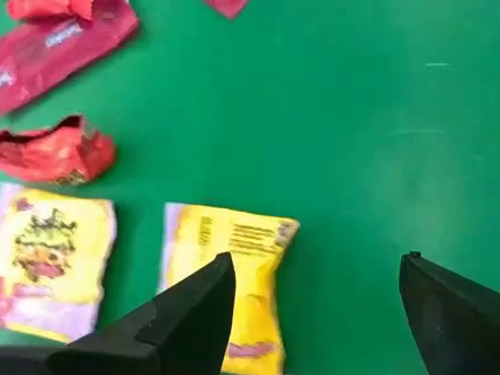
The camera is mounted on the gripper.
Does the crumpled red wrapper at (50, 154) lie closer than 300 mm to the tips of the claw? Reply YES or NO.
YES
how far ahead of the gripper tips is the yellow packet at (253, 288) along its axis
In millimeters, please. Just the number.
55
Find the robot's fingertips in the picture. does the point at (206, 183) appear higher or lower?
higher
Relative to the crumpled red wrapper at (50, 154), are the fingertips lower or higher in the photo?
lower
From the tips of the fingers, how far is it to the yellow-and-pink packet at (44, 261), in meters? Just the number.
0.174
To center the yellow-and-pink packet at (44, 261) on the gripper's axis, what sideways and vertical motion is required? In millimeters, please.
left 146, down 43
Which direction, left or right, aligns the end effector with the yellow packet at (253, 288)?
left
